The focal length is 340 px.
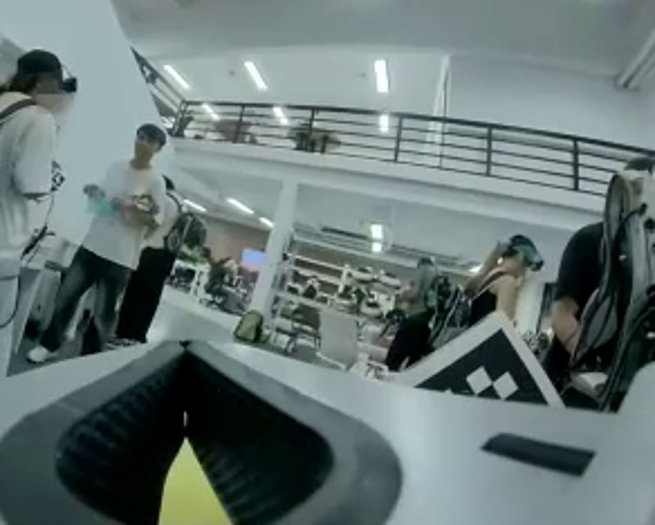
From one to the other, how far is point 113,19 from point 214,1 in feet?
13.74

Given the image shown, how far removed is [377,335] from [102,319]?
133.30 inches

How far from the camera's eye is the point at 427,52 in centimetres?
527.9

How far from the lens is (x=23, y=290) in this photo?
60.41 inches

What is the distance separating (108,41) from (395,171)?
3608 mm

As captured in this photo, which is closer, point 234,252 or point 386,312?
point 386,312

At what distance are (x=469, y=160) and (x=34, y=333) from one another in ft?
17.53

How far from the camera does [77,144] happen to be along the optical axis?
1.99 m

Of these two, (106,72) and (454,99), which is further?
(454,99)

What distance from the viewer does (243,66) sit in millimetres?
5854

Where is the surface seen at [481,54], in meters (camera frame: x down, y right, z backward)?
(-3.008, 2.663, -4.982)

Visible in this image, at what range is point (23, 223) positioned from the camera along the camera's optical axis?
2.875 feet

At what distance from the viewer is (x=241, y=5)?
500.2 cm

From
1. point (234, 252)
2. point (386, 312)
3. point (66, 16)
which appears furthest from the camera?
point (234, 252)

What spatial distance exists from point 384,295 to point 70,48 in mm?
4521

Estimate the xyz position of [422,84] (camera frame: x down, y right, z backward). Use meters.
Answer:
(-3.300, 2.065, -6.408)

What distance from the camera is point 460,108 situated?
5186 mm

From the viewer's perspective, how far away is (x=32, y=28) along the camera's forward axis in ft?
4.15

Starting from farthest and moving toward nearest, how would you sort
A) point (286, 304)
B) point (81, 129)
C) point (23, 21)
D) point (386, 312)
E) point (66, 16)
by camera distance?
point (286, 304), point (386, 312), point (81, 129), point (66, 16), point (23, 21)

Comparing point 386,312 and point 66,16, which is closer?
point 66,16

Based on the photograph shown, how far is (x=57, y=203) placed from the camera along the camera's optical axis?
1.97m

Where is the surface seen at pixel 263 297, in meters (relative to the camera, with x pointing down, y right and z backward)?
(0.503, -0.865, -4.857)

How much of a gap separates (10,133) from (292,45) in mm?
5645
